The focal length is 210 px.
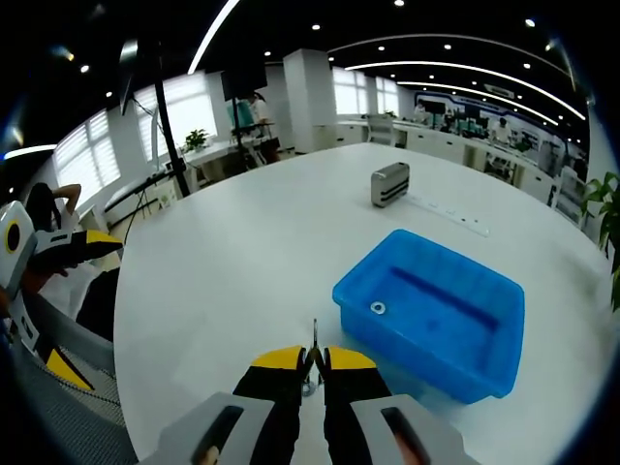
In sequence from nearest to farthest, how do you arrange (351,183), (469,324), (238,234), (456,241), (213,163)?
(469,324), (456,241), (238,234), (351,183), (213,163)

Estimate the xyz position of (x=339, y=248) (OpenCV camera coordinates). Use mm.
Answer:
(37, 1, 280)

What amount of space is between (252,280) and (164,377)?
0.530 ft

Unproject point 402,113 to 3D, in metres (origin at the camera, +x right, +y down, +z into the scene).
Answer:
(3.180, -4.736, 5.595)

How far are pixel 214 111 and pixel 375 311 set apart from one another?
15.011ft

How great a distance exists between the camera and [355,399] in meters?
0.058

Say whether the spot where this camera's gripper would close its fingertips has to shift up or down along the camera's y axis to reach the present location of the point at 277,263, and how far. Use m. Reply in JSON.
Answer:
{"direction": "up", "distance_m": 0.040}

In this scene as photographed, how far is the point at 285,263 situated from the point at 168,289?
17.9 centimetres

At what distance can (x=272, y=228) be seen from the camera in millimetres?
339

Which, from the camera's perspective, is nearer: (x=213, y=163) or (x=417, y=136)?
(x=417, y=136)

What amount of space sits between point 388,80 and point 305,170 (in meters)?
7.263

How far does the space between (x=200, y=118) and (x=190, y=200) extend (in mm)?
3950

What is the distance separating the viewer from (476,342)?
13.7cm

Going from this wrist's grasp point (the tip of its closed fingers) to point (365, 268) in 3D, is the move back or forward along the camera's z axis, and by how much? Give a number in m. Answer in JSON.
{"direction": "forward", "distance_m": 0.051}

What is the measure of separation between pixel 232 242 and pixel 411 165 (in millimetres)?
617

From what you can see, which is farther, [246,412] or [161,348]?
[161,348]

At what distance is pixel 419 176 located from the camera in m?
0.504

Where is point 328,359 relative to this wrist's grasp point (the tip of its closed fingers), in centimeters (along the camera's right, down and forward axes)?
(0.4, -0.8, -3.9)

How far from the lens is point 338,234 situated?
1.001 feet

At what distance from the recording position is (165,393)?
0.397 ft

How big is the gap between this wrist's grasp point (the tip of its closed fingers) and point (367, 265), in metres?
0.083

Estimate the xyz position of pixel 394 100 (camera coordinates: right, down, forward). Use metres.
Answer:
(2.841, -5.098, 5.301)

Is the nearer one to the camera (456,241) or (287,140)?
(456,241)

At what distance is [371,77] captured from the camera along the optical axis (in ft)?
14.760

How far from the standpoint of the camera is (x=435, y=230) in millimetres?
295

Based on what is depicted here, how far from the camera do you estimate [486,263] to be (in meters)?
0.219

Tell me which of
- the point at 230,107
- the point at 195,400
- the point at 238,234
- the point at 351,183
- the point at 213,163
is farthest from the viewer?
the point at 213,163
